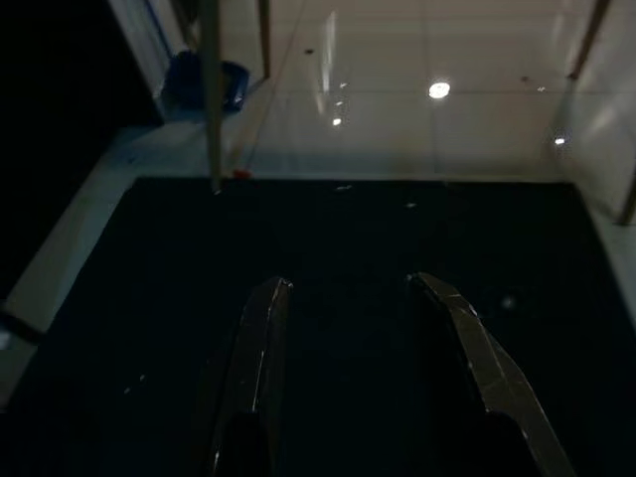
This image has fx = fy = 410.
- how far away is the point at <230, 365> from the camera in this shot
[inches]
- Approx. 2.9 inches.
- What's the camera's distance to the point at <570, 204>? [inches]
- Approx. 43.9 inches.
- The point at <215, 163> is how far from the camera? [inches]
- Approx. 46.4 inches.
